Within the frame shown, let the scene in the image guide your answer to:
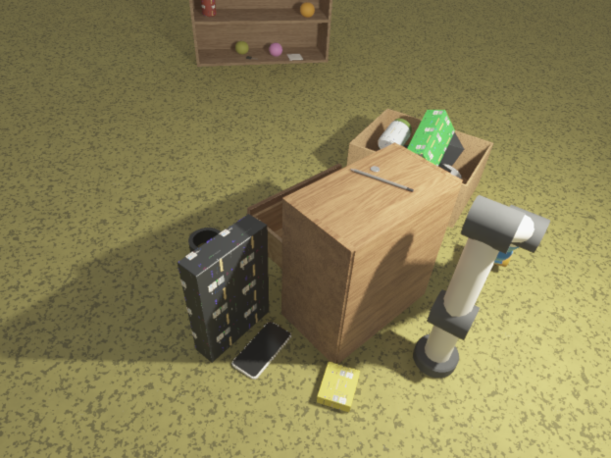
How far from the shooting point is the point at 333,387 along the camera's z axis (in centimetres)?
100.9

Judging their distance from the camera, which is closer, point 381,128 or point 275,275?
point 275,275

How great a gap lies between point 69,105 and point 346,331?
1.596 m

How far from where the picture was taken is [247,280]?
103.0cm

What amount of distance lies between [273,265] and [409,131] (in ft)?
2.152

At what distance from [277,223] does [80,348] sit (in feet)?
1.809

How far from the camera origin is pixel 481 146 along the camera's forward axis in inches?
61.64

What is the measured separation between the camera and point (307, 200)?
36.48 inches

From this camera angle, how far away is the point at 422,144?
1405 millimetres

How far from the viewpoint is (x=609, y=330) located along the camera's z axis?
118.5 centimetres

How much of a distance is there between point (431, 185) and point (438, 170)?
0.067m

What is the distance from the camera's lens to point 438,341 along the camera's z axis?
1.012m

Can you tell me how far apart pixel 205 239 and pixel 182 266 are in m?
0.480

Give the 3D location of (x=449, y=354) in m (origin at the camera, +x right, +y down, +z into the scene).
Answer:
(0.333, 0.290, 1.043)

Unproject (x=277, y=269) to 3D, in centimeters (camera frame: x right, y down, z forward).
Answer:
(-8.0, 11.4, 130.3)

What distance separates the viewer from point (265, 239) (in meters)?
1.008

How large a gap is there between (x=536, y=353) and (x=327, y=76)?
162.8 centimetres

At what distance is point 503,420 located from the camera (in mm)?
996

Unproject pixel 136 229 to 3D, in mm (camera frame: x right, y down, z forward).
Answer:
(-509, 0, 1402)
